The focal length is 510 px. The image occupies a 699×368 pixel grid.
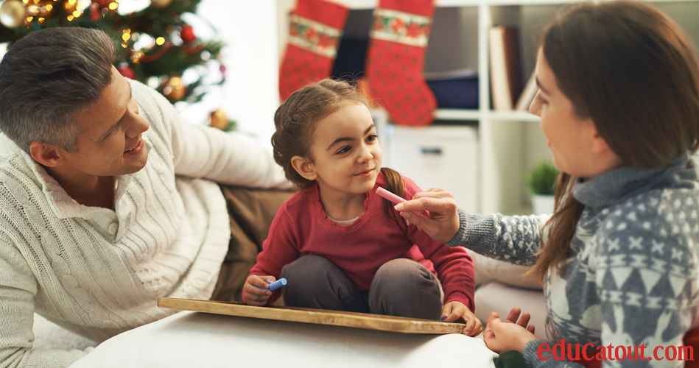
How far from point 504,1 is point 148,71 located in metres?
1.38

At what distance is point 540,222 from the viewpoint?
83 centimetres

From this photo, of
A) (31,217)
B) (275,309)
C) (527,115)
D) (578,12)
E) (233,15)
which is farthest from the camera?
(233,15)

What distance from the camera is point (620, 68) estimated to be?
54 centimetres

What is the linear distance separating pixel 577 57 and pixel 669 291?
27cm

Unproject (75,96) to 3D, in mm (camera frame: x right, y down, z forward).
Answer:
(-418, -133, 771)

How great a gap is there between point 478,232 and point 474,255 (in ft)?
0.97

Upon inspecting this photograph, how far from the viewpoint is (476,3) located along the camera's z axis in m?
2.06

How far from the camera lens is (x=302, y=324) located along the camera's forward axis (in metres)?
0.76

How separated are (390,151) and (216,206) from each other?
1189mm

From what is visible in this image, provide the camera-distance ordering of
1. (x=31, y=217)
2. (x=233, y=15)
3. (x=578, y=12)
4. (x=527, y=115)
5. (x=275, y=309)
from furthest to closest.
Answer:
(x=233, y=15) → (x=527, y=115) → (x=31, y=217) → (x=275, y=309) → (x=578, y=12)

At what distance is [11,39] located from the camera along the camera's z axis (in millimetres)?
1303

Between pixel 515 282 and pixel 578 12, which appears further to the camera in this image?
pixel 515 282

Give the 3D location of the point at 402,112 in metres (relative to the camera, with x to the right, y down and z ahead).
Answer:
(0.23, -0.31, 2.19)

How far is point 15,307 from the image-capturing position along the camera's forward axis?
807mm

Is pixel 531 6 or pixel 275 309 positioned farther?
pixel 531 6

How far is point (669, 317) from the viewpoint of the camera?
0.53m

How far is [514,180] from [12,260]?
6.97 ft

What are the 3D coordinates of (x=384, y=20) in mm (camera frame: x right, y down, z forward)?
(151, -700, 2160)

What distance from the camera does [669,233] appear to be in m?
0.53

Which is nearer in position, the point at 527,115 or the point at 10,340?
the point at 10,340

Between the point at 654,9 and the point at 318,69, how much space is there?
1811 mm

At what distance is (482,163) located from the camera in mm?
2154
